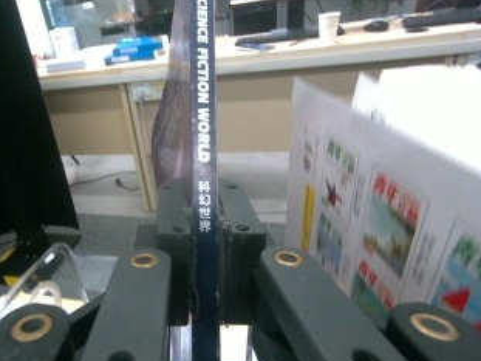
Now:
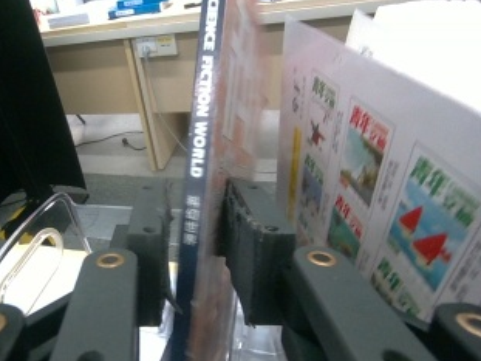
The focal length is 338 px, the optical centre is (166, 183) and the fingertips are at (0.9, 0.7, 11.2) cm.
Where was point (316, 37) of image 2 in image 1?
[326, 100]
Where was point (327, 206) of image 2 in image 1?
[348, 269]
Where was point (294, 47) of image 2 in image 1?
[303, 107]
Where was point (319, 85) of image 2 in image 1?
[335, 147]
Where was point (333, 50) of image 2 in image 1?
[348, 114]
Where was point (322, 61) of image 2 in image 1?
[336, 123]
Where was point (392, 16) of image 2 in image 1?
[400, 81]
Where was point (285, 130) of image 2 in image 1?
[295, 187]
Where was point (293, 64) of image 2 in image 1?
[303, 123]
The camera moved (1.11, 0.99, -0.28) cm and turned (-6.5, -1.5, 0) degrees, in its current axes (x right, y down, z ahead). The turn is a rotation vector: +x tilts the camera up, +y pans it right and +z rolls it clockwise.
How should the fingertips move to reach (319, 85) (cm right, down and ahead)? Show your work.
Match in image 1: (335, 147)
Lens distortion: small
Without the rotation = (335, 147) rotated by (6.5, 1.5, 0) degrees = (350, 107)
Disparity in x = 350 - 319 = 31 px
Pixels from centre = 350 - 166 = 184 px
Depth = (focal length × move right - pixels from centre × move ahead) / disparity = (338 × 1.11 - 184 × (-0.28)) / 31 = (375.18 - (-51.52)) / 31 = 426.7 / 31 = 13.8 cm
Right of the camera = (x - centre x) × depth / focal length = (319 - 166) × 13.8 / 338 = 6.2 cm
Down from the camera = (y - centre y) × depth / focal length = (85 - 183) × 13.8 / 338 = -4.0 cm
From the fingertips = (right, down, depth) - fingertips = (6.2, -4.0, 13.8) - (0.9, 0.7, 11.2) = (5.3, -4.7, 2.6) cm
Would closing now pinch that exact spot? no
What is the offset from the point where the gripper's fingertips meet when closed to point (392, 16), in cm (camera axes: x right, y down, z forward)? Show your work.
Match in image 1: (400, 81)
Lens distortion: small
Without the rotation = (400, 81) rotated by (6.5, 1.5, 0) degrees = (424, 35)
Disparity in x = 424 - 392 = 32 px
Pixels from centre = 424 - 166 = 258 px
Depth = (focal length × move right - pixels from centre × move ahead) / disparity = (338 × 1.11 - 258 × (-0.28)) / 32 = (375.18 - (-72.24)) / 32 = 447.42 / 32 = 14.0 cm
Right of the camera ≈ 9.5 cm
Down from the camera ≈ -7.0 cm
From the fingertips = (right, down, depth) - fingertips = (9.5, -7.0, 14.0) - (0.9, 0.7, 11.2) = (8.6, -7.7, 2.8) cm
Would closing now pinch that exact spot? no
